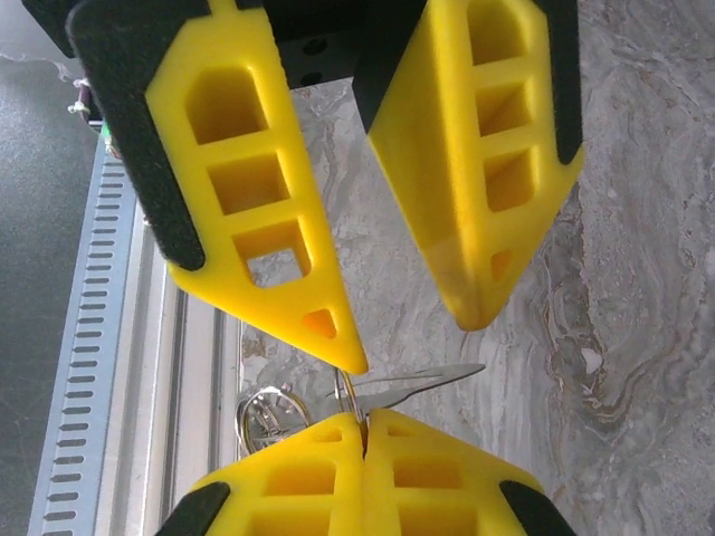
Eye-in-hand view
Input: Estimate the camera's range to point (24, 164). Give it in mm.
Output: 371 mm.
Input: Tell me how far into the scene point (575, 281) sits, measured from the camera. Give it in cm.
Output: 39.6 cm.
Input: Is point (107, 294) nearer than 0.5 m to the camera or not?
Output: Yes.
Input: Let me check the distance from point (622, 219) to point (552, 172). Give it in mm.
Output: 418 mm.
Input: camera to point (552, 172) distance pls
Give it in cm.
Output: 7.9 cm.
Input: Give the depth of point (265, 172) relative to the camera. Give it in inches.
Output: 2.8 in.
